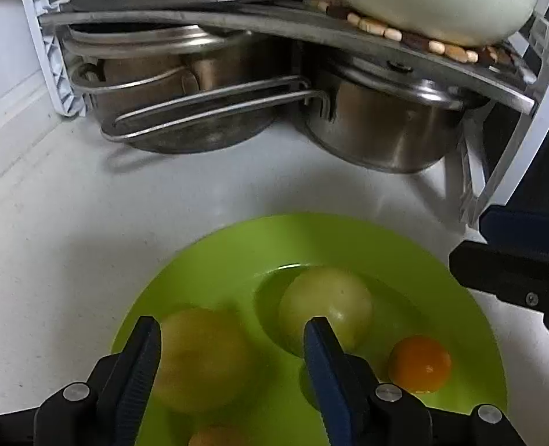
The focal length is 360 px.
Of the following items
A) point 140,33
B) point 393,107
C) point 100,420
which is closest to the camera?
point 100,420

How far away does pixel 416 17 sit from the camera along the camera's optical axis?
0.535ft

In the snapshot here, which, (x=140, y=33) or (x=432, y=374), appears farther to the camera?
(x=140, y=33)

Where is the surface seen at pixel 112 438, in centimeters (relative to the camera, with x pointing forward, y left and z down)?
(5.8, 3.2, 4.4)

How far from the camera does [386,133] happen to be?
0.869 ft

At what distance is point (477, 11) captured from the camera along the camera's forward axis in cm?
14.5

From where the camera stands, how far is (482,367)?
171 mm

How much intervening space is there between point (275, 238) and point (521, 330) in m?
0.193

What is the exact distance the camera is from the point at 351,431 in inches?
2.69

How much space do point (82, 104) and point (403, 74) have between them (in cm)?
30.3

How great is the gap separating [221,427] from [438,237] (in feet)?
0.669

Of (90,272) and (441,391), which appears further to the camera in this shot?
(90,272)

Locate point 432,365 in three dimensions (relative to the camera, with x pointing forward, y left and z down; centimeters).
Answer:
(15.7, -8.1, 7.0)

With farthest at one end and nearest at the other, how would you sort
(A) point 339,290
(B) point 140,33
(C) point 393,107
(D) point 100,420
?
(C) point 393,107
(B) point 140,33
(A) point 339,290
(D) point 100,420

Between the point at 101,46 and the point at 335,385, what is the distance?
0.243 meters

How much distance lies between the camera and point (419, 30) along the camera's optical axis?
0.565 feet

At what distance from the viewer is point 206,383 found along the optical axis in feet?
0.470

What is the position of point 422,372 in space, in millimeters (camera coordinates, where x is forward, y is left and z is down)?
(156, -75, 73)

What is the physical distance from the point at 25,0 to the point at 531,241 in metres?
0.379

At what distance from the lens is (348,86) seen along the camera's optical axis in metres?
0.249

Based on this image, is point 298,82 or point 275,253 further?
point 298,82

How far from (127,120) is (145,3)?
3.42 inches

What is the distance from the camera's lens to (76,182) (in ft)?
0.872
